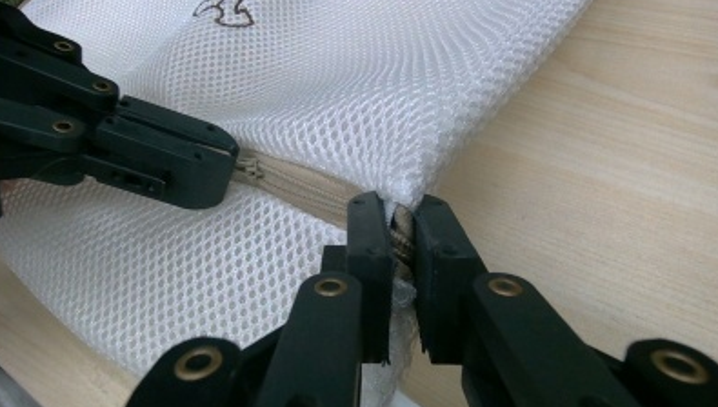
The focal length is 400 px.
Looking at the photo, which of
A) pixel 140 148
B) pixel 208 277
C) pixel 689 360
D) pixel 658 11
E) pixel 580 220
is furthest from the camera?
pixel 658 11

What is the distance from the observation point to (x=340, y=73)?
0.636 ft

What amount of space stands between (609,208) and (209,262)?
6.14 inches

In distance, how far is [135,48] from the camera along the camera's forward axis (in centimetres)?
25.5

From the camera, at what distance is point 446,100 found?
4.67 inches

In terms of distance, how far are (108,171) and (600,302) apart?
0.17 metres

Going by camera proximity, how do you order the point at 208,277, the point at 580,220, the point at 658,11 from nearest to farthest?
the point at 208,277, the point at 580,220, the point at 658,11

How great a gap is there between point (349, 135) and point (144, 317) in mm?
95

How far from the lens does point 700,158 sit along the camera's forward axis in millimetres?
159

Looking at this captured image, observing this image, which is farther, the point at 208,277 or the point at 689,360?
the point at 208,277

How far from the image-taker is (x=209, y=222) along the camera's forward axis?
0.474 ft

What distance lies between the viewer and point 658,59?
0.18 m

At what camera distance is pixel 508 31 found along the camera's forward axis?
0.522 feet

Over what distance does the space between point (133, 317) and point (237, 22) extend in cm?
16.2

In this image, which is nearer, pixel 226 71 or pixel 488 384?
pixel 488 384

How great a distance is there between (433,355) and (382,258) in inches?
0.88

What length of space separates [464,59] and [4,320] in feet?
0.81

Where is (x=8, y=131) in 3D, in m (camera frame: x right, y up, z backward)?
(-0.099, 0.020, -0.110)

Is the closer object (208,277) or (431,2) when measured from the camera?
(208,277)

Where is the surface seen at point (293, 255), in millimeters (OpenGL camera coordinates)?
(-20, -16, -123)

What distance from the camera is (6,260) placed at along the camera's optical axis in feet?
0.58

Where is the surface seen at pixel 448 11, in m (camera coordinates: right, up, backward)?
(0.045, 0.098, -0.200)

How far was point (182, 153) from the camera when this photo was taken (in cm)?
11.8
